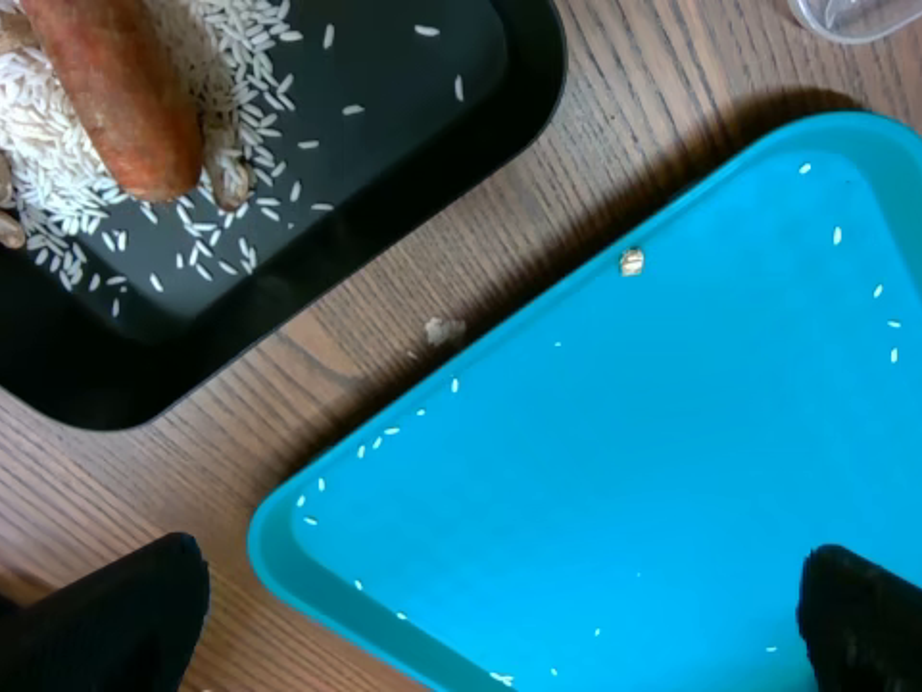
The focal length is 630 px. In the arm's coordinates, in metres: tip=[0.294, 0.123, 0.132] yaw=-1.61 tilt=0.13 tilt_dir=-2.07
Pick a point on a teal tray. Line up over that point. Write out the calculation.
Teal tray: at (730, 410)
Going straight down, the gripper lands at: (455, 245)
Error right in the picture ≈ 0.113 m
Error up in the picture ≈ -0.076 m
Picture right, in the arm's axes = (cos(yaw), sin(yaw)) = (cos(-1.61), sin(-1.61)) = (-0.039, -0.999)
Picture up, in the arm's axes = (-sin(yaw), cos(yaw)) = (0.999, -0.039)
Move = error right * picture right + error up * picture up = 0.113 * (-0.039, -0.999) + (-0.076) * (0.999, -0.039) = (-0.080, -0.110) m
New position = tip + move = (0.294, 0.123) + (-0.080, -0.110) = (0.214, 0.013) m
Length of the move = sqrt((-0.080)^2 + (-0.110)^2) = 0.136 m
Lined up to begin with (within 0.02 m)? 0.136 >= 0.02, so no
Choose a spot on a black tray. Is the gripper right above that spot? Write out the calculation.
Black tray: at (95, 368)
Going straight down, the gripper lands at: (455, 245)
Error right in the picture ≈ -0.122 m
Error up in the picture ≈ -0.031 m
Picture right, in the arm's axes = (cos(yaw), sin(yaw)) = (cos(-1.61), sin(-1.61)) = (-0.039, -0.999)
Picture up, in the arm's axes = (-sin(yaw), cos(yaw)) = (0.999, -0.039)
Move = error right * picture right + error up * picture up = -0.122 * (-0.039, -0.999) + (-0.031) * (0.999, -0.039) = (-0.026, 0.123) m
New position = tip + move = (0.294, 0.123) + (-0.026, 0.123) = (0.268, 0.246) m
Length of the move = sqrt((-0.026)^2 + 0.123^2) = 0.126 m
Lined up (within 0.02 m)? 0.126 >= 0.02, so no
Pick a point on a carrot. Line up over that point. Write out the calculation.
Carrot: at (104, 49)
Going straight down, the gripper lands at: (455, 245)
Error right in the picture ≈ -0.084 m
Error up in the picture ≈ 0.066 m
Picture right, in the arm's axes = (cos(yaw), sin(yaw)) = (cos(-1.61), sin(-1.61)) = (-0.039, -0.999)
Picture up, in the arm's axes = (-sin(yaw), cos(yaw)) = (0.999, -0.039)
Move = error right * picture right + error up * picture up = -0.084 * (-0.039, -0.999) + 0.066 * (0.999, -0.039) = (0.069, 0.081) m
New position = tip + move = (0.294, 0.123) + (0.069, 0.081) = (0.363, 0.204) m
Length of the move = sqrt(0.069^2 + 0.081^2) = 0.106 m
Lined up to begin with (within 0.02 m)? 0.106 >= 0.02, so no
